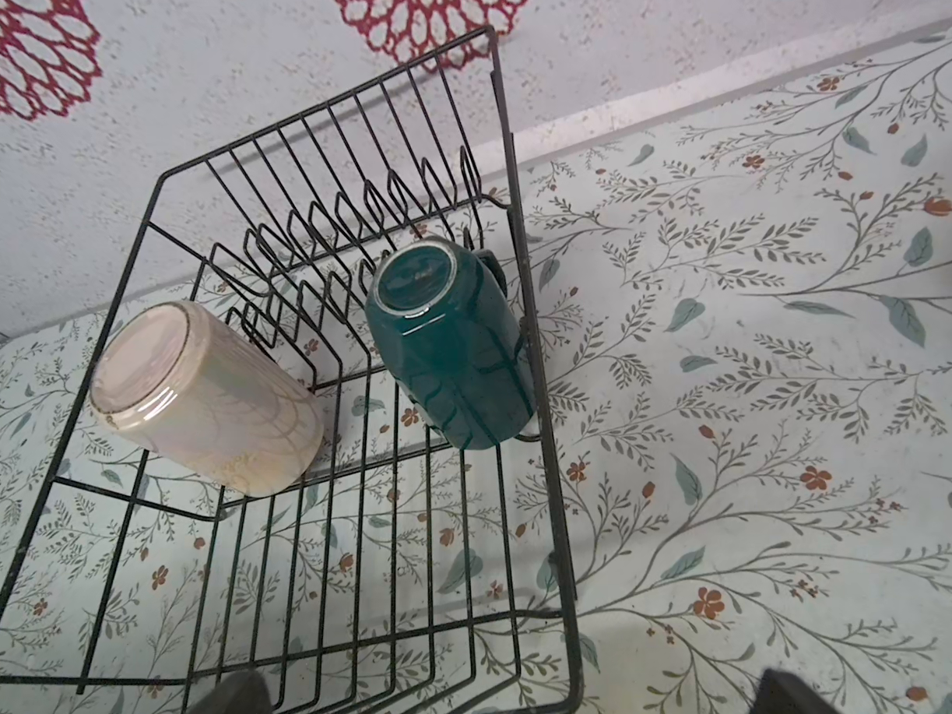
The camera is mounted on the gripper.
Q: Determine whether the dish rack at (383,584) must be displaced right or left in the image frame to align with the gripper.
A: right
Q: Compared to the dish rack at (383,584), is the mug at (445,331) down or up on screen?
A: up
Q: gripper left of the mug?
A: no
